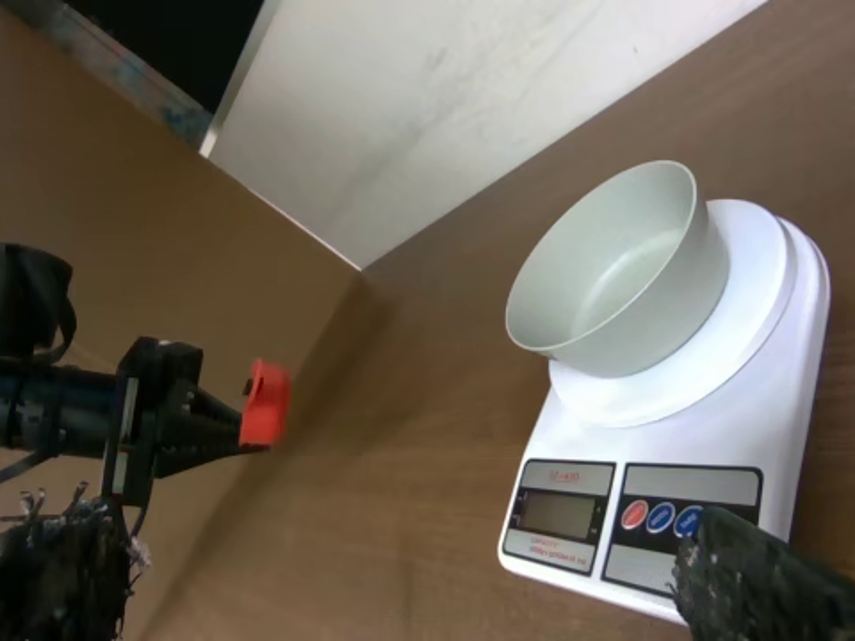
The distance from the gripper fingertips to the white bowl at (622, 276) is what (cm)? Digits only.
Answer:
28.3
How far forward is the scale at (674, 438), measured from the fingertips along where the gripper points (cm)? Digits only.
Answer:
14.8
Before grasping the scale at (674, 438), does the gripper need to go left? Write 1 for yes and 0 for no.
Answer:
0
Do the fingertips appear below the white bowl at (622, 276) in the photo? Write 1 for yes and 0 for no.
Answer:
1
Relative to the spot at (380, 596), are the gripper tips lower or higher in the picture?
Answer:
higher
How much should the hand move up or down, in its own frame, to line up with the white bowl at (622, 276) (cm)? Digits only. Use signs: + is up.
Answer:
-4.8
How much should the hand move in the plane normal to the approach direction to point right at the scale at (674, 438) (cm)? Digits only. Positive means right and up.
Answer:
(11.9, -8.9)
